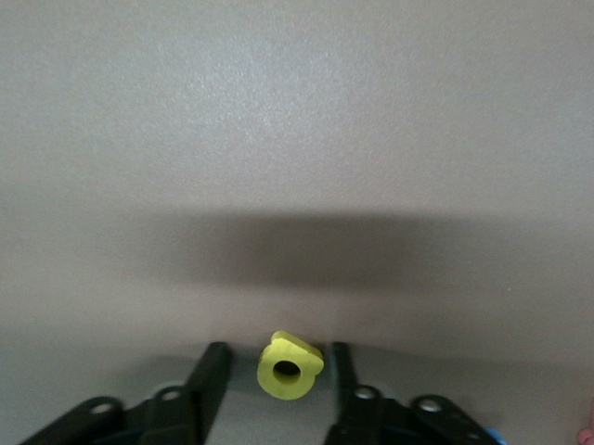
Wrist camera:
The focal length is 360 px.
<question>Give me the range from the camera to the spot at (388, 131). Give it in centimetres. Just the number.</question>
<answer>13.9</answer>
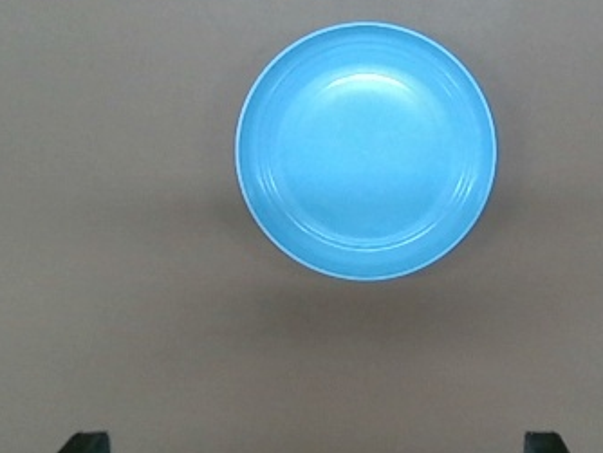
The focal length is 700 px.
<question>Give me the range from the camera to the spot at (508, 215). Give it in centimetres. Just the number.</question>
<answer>55.0</answer>
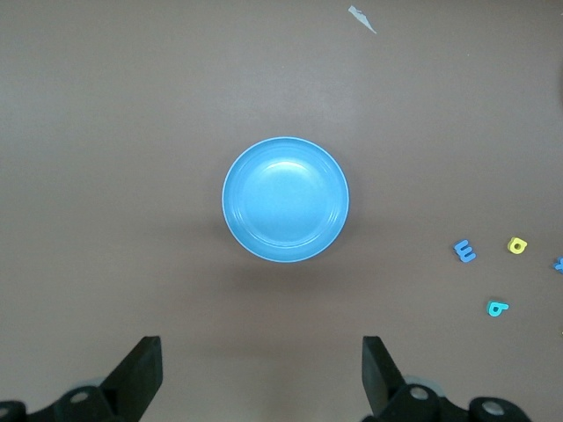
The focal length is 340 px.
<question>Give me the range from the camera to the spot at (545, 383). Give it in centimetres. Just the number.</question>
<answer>60.9</answer>
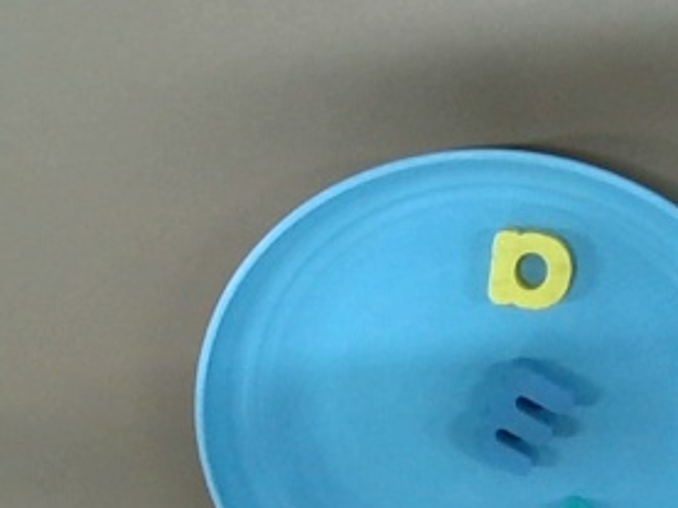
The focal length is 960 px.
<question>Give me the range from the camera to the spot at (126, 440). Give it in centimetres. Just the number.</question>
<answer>35.9</answer>
